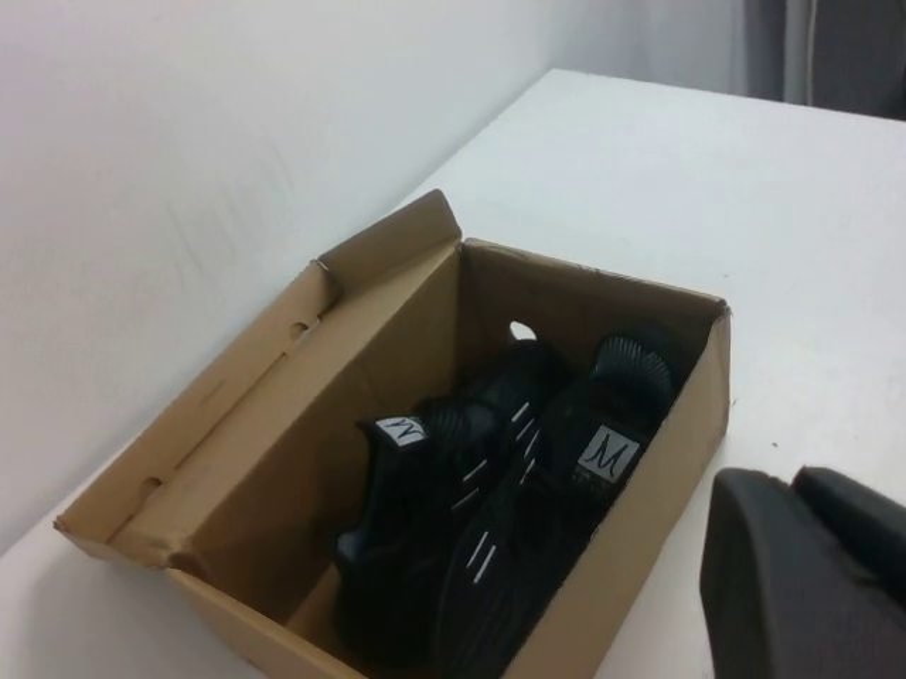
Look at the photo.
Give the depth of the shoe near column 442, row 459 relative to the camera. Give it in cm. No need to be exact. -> 56
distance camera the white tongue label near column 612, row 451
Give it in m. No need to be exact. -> 0.49
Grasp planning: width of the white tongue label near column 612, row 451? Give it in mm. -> 24
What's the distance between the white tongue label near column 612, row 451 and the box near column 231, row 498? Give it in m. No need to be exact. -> 0.23
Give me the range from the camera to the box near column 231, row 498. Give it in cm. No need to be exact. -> 53
